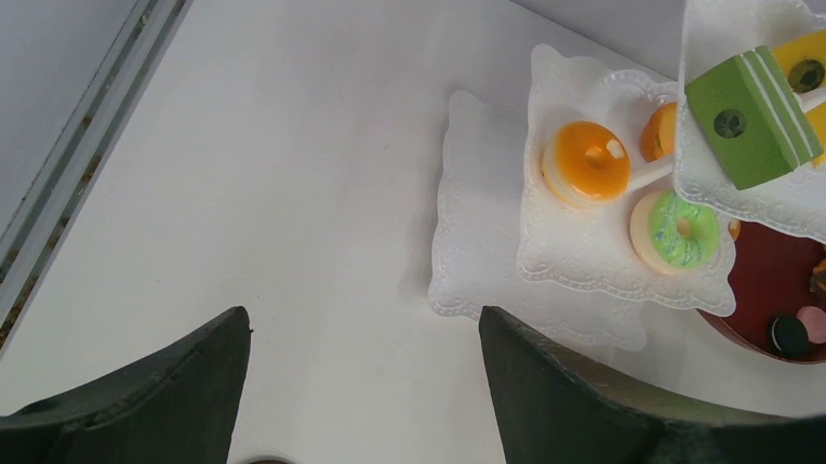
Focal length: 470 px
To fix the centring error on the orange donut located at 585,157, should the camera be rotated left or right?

right

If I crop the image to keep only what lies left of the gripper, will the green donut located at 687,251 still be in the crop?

no

